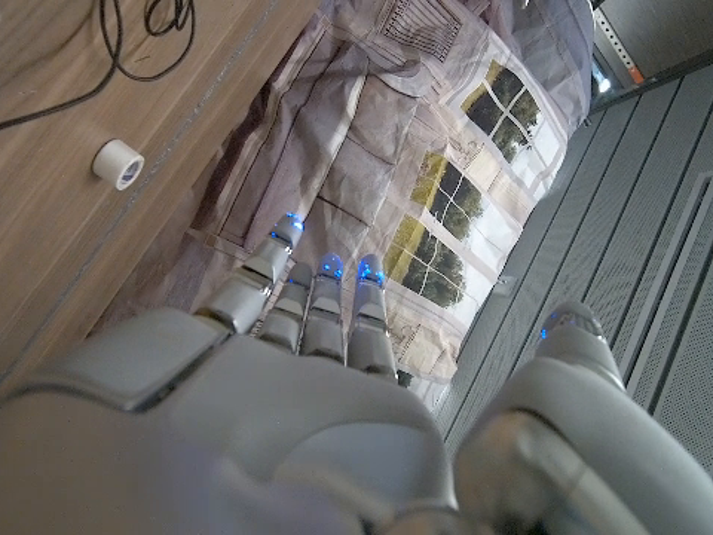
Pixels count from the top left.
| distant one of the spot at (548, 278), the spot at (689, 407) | the spot at (548, 278) |
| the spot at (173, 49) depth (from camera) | 0.345 m |
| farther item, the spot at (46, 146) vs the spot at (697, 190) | the spot at (697, 190) |
